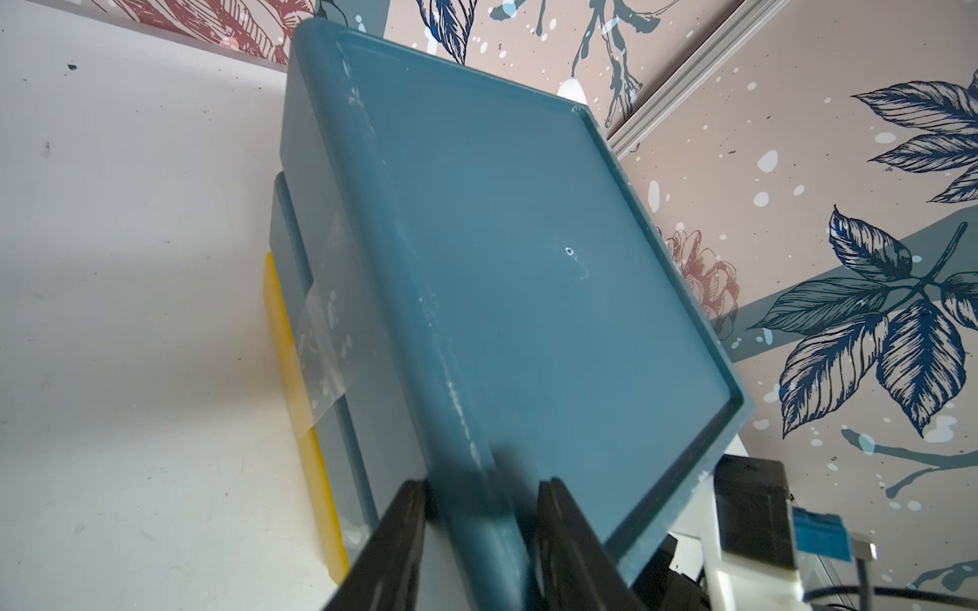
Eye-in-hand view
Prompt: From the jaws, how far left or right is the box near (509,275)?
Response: 1 cm to the right, approximately.

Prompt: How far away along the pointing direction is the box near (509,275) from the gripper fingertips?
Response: Around 6 cm forward.

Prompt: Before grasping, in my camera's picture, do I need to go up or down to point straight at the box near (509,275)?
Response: Direction: up.

